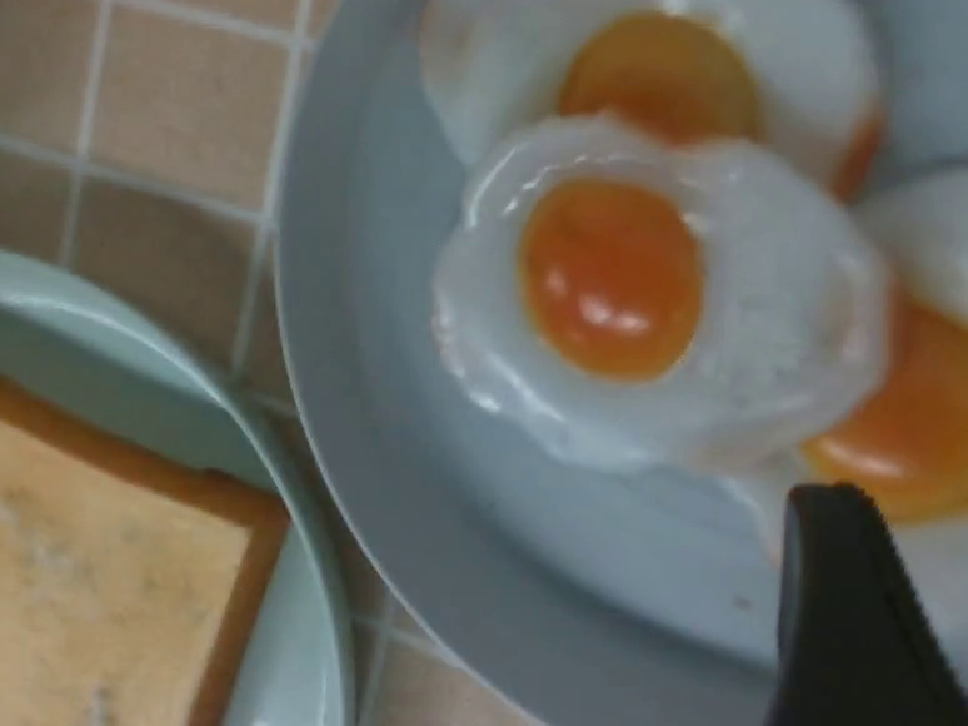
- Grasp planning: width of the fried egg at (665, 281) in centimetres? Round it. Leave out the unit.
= 9
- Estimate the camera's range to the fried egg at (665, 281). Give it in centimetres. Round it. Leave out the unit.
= 20
